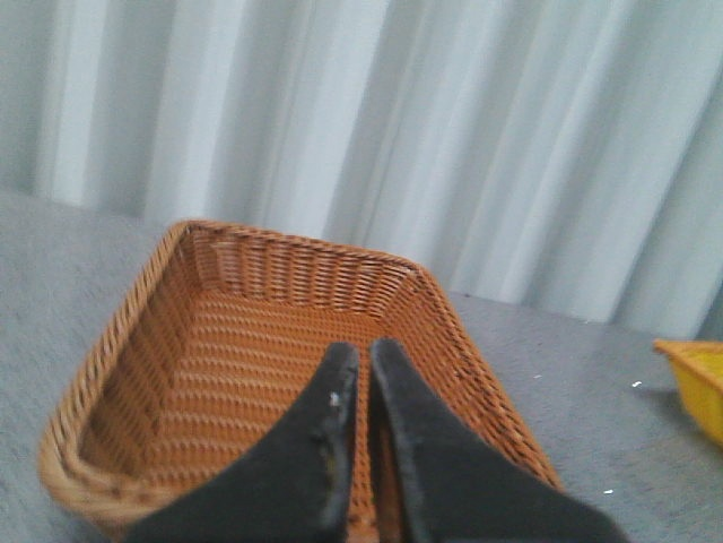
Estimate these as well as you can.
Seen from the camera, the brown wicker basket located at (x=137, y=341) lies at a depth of 32.0 centimeters.
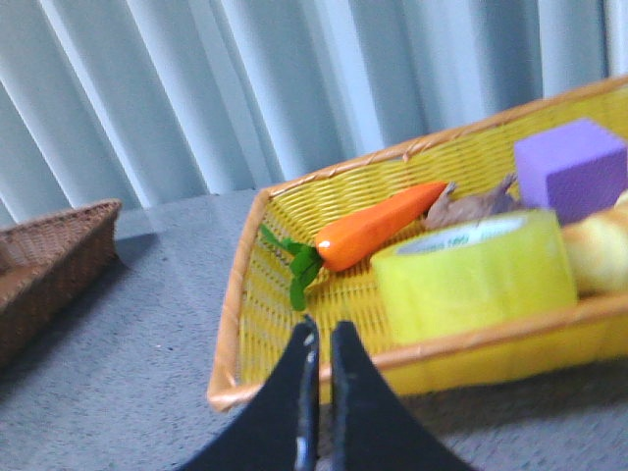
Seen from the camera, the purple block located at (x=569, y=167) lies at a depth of 34.7 centimeters.
